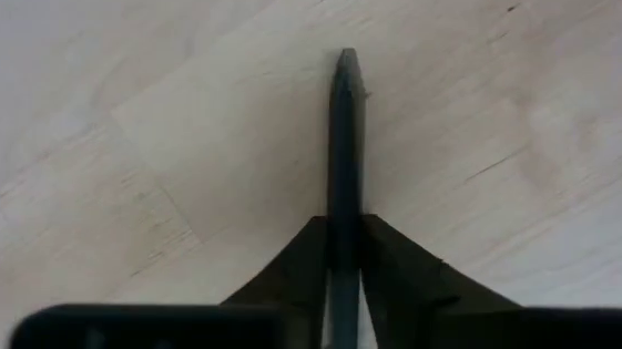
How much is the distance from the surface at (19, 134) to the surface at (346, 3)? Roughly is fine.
9 centimeters
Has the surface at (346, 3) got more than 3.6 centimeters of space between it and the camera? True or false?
true
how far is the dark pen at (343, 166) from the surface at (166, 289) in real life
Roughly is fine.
6 centimeters
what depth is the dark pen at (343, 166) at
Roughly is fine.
9 centimeters
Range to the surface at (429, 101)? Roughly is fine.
10 centimeters
